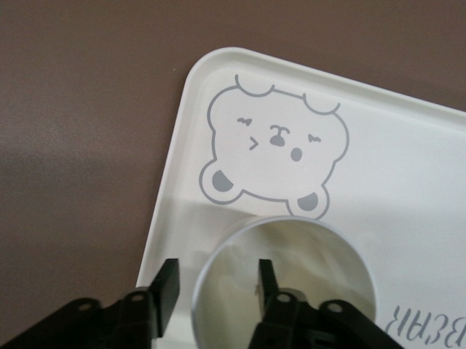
Which is closer to the hand's fingertips, the tray @ x=407, y=161 or the cup @ x=306, y=268?
Options: the cup | the tray
the cup

